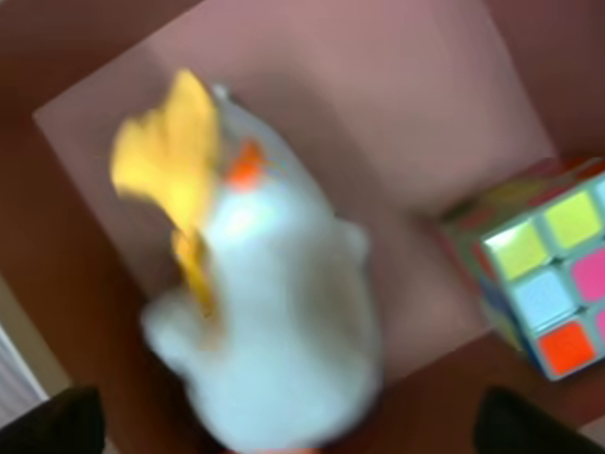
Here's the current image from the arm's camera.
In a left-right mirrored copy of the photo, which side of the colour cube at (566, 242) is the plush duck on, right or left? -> right
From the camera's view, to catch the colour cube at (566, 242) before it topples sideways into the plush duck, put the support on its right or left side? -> left
